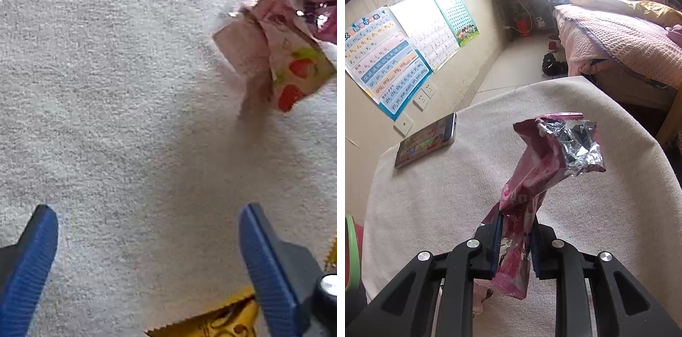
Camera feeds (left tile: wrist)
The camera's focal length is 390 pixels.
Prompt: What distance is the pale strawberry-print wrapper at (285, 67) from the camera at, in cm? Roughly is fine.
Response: 20cm

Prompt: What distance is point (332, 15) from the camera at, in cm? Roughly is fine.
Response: 21cm

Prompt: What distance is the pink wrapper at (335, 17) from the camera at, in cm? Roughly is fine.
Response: 21cm

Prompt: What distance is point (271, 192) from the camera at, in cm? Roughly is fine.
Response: 21cm

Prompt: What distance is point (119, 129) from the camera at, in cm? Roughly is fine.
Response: 18cm

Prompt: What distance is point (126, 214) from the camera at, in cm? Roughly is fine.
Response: 17cm

